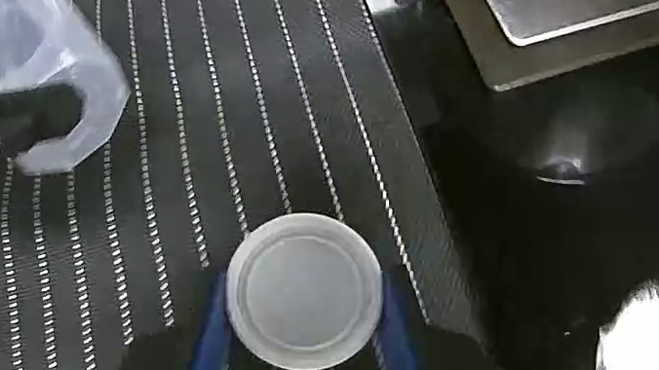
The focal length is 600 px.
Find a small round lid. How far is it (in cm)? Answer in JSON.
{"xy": [301, 278], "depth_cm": 12.2}
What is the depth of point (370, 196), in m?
0.251
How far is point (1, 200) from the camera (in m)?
0.288
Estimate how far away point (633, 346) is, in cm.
19.3
